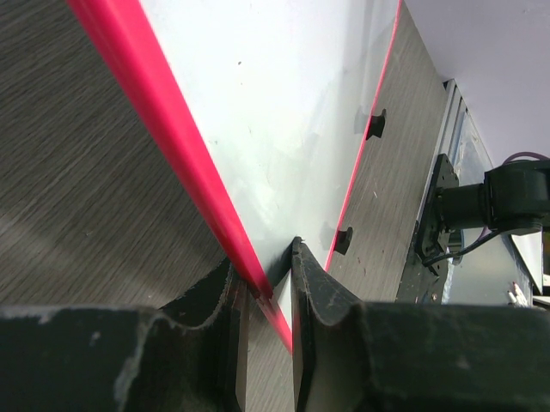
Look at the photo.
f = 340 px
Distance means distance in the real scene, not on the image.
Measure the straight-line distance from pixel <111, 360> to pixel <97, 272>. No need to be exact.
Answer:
about 0.18 meters
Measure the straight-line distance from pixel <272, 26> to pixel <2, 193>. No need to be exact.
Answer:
about 0.15 meters
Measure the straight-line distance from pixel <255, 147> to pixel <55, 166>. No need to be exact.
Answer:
about 0.13 meters
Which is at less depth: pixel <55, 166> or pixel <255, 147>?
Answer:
pixel <255, 147>
